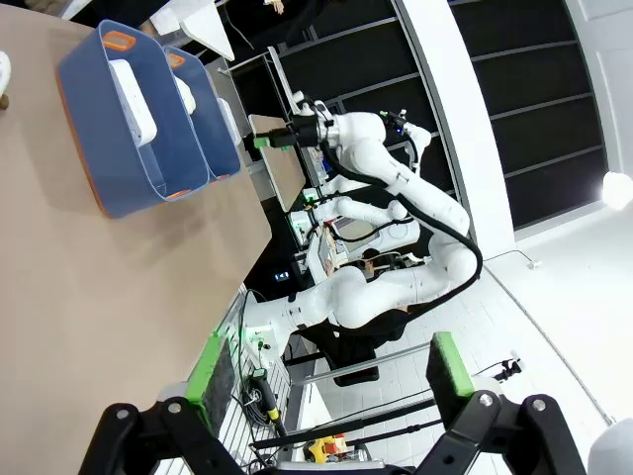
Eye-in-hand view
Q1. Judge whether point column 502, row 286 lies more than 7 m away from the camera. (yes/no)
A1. no

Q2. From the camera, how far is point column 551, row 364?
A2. 2.30 m

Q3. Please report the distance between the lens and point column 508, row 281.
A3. 3.55 m

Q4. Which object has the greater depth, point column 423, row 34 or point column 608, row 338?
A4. point column 423, row 34

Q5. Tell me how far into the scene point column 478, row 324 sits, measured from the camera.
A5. 3.19 m

